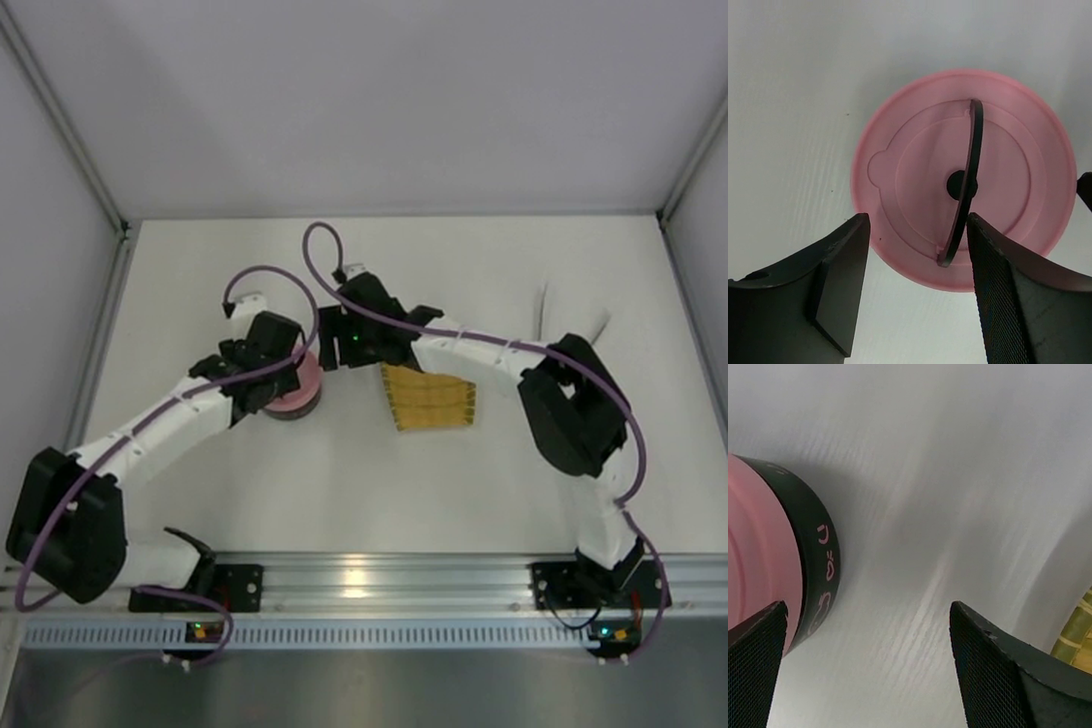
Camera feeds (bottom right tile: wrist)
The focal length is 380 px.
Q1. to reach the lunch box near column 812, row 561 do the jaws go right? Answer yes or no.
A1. no

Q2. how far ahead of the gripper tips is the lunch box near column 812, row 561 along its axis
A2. 3 cm ahead.

